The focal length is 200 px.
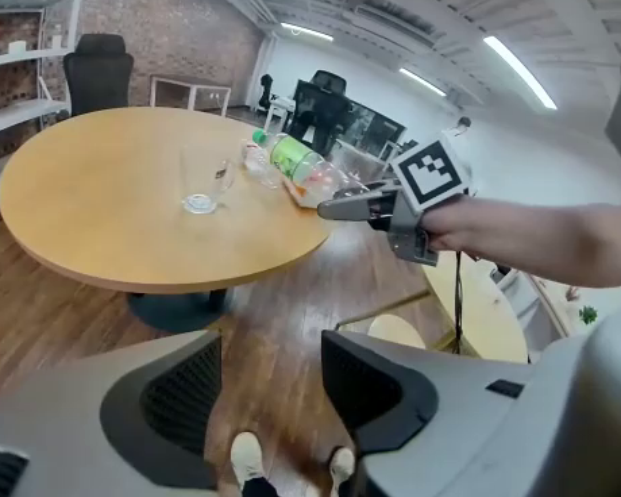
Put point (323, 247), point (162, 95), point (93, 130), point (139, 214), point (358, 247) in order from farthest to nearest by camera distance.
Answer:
point (162, 95) > point (358, 247) > point (323, 247) > point (93, 130) > point (139, 214)

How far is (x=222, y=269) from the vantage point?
10.52 inches

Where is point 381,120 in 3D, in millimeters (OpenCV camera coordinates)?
(2115, -3514, 5087)

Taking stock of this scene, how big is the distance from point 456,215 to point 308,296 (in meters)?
1.11

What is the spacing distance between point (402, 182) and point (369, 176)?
4256mm

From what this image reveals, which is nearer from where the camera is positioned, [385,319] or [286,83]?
[385,319]

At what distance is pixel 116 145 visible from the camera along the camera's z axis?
349mm

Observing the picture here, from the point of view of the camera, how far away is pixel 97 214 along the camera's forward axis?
214mm

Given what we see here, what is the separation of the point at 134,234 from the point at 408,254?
1.283 feet

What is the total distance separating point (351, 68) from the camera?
4151 mm

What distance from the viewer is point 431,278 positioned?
559 millimetres

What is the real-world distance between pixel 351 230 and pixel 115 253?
2.02m

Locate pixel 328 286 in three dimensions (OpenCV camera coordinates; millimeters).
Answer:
(125, 261, 1397)

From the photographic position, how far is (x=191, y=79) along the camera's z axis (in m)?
2.11

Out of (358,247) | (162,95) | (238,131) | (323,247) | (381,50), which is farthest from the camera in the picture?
(381,50)

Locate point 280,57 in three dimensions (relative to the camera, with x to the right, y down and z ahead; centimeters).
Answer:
(-61.0, -508.4, 406.6)

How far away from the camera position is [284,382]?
0.85 metres

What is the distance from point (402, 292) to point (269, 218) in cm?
162.9

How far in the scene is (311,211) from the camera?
19.06 inches

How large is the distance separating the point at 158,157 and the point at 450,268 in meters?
0.96

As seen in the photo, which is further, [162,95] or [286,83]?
[286,83]

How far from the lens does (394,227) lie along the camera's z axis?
0.24 metres

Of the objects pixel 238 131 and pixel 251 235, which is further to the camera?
pixel 238 131
